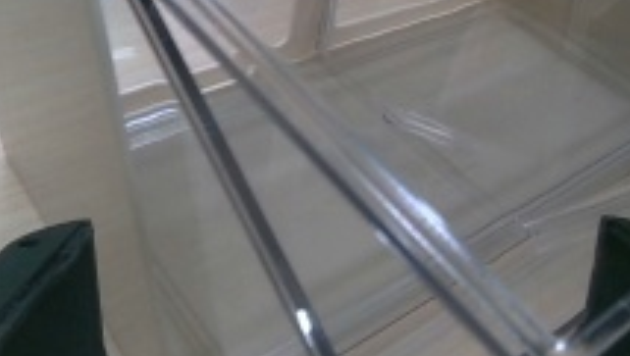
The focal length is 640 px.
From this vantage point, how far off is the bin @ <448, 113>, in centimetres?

27.1 centimetres, roughly.

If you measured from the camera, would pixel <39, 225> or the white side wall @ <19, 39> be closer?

The white side wall @ <19, 39> sits closer.

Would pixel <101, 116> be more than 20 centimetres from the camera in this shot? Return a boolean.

false

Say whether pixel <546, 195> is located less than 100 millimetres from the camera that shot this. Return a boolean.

false

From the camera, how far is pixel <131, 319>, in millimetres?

About 150 millimetres from the camera.

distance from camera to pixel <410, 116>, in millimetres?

I'd estimate 266 millimetres.

